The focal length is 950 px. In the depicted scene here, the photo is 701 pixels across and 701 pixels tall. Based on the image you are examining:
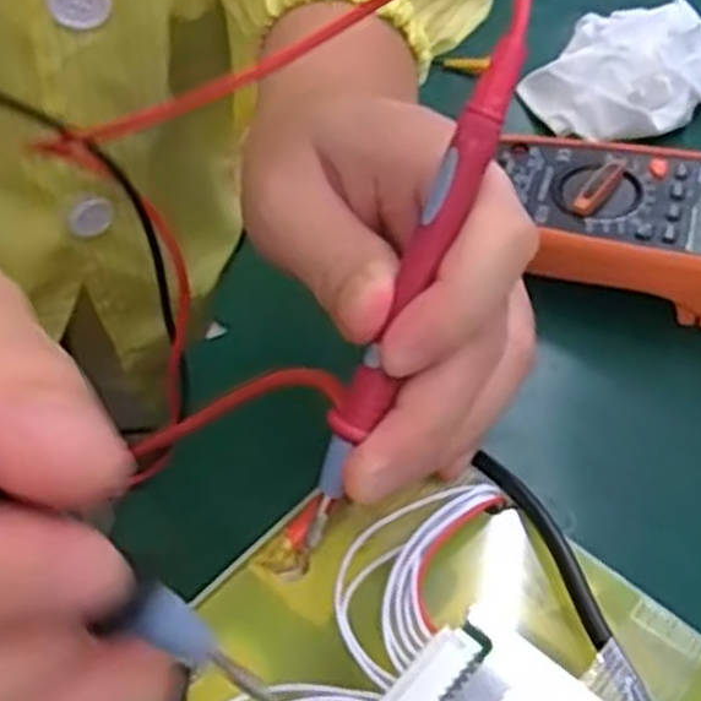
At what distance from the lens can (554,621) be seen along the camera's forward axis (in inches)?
9.11

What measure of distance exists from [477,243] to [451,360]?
0.098 ft

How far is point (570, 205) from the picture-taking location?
1.567 ft

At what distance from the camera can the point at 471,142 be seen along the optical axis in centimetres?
21.3

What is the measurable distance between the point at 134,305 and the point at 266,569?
0.915 feet

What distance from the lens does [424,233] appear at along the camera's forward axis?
8.65 inches

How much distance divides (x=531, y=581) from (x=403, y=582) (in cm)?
3.5

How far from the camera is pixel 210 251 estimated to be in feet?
1.62

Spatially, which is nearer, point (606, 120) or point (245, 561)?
point (245, 561)

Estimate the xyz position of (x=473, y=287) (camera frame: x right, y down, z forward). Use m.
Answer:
(0.028, -0.014, 0.215)

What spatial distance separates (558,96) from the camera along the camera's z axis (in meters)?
0.57

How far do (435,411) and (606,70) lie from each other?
421 millimetres

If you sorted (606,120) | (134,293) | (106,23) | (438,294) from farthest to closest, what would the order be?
(606,120), (134,293), (106,23), (438,294)

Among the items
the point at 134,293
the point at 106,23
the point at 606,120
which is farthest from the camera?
the point at 606,120

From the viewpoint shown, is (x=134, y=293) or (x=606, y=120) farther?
(x=606, y=120)

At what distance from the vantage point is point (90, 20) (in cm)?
33.9

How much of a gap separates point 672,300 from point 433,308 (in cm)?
29.1

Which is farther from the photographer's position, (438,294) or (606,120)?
(606,120)

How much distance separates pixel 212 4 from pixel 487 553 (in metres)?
0.23

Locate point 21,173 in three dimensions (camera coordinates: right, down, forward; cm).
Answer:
(-13.3, -7.2, 40.0)

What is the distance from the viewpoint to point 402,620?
224mm

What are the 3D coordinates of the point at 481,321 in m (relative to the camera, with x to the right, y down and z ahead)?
(0.031, -0.007, 0.219)

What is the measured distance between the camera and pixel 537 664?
0.21 metres
